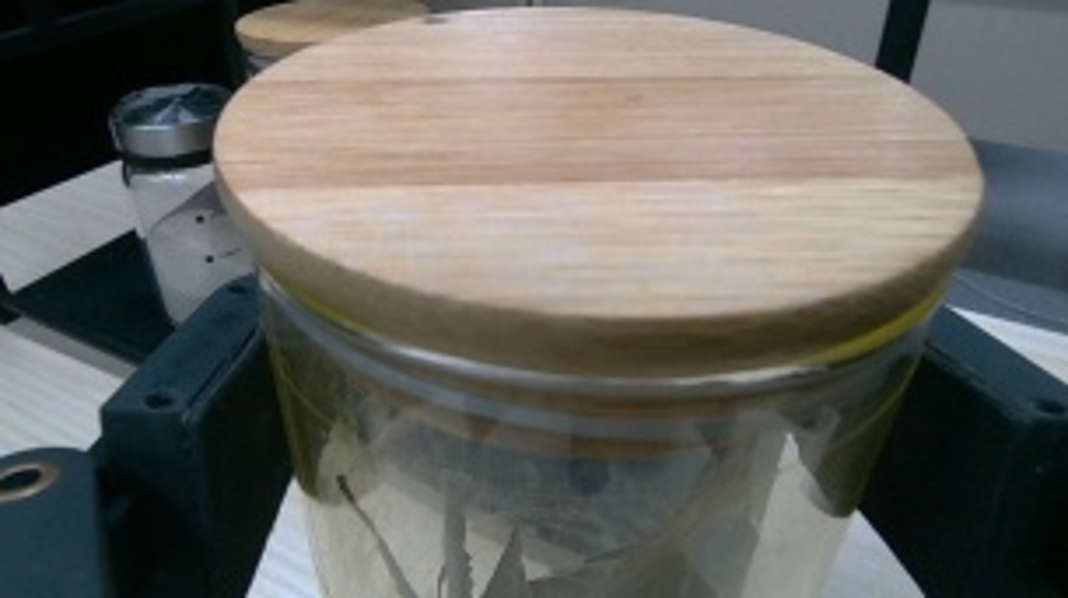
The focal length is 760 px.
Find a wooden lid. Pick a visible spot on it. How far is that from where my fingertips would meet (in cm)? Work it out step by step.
Where the fingertips would meet: at (549, 321), depth ≈ 11.2 cm
Wooden lid: at (565, 190), depth ≈ 6.2 cm
Forward = object depth - fingertip depth = 6.2 - 11.2 = -5.0 cm
Right of the fingertips ≈ -0.3 cm
Down from the fingertips ≈ -1.4 cm
Straight-line distance = sqrt(forward^2 + right^2 + down^2) = sqrt((-5.0)^2 + (-0.3)^2 + (-1.4)^2) = 5.2 cm
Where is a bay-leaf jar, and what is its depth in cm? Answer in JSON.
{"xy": [607, 218], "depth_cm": 5.8}
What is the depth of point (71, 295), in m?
0.398
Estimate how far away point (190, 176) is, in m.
0.329
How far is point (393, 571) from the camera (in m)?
0.069
